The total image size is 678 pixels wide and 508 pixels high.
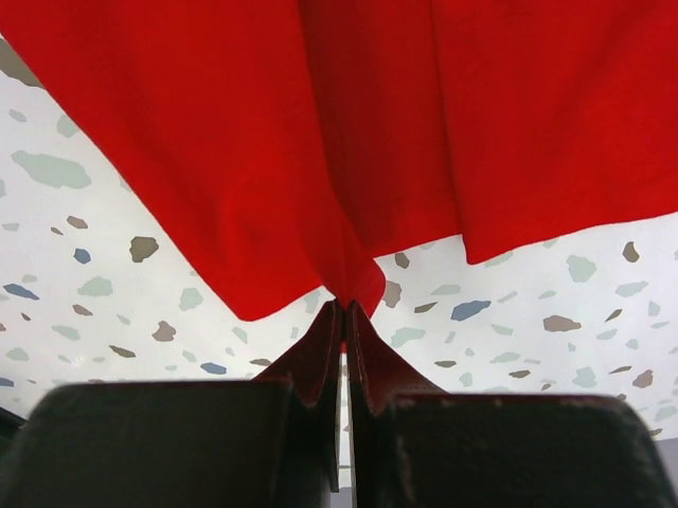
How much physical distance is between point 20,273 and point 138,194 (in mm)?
97

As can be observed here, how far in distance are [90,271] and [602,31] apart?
23.1cm

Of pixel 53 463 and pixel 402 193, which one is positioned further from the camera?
pixel 402 193

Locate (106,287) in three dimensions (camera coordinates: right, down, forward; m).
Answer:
(-0.122, 0.014, 0.210)

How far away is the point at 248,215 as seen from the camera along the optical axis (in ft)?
0.554

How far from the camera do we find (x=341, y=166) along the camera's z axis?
159mm

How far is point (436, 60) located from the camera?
0.133 meters

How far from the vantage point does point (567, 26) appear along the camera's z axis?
0.127m

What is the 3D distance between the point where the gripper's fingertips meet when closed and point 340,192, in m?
0.048

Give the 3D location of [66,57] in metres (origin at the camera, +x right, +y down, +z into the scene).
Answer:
(-0.089, -0.065, 0.131)

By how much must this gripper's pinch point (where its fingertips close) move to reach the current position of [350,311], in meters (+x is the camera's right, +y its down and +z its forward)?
(0.002, -0.002, -0.018)

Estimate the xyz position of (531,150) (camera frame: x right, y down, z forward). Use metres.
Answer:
(0.068, -0.040, 0.152)

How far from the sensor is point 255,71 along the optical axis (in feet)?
0.444

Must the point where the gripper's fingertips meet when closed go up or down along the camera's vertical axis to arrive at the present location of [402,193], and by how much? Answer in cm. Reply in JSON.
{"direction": "up", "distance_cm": 4.5}

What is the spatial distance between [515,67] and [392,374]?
0.360 feet

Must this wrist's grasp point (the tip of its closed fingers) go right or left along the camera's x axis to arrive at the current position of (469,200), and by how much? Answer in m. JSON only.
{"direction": "right", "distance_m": 0.049}

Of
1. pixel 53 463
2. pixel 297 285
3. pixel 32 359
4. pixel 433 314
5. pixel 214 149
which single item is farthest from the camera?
pixel 32 359

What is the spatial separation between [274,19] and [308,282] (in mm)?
107

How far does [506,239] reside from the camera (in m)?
0.175

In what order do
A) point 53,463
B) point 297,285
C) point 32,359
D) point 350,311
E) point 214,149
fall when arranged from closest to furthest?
point 53,463
point 350,311
point 214,149
point 297,285
point 32,359

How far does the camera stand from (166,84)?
0.137 meters

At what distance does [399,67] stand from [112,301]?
0.183 meters

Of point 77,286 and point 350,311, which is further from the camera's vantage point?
point 77,286

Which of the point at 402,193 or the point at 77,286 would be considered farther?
the point at 77,286

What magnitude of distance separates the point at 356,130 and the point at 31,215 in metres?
0.147

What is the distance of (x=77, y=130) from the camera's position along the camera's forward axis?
154 millimetres

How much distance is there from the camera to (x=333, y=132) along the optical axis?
150 millimetres
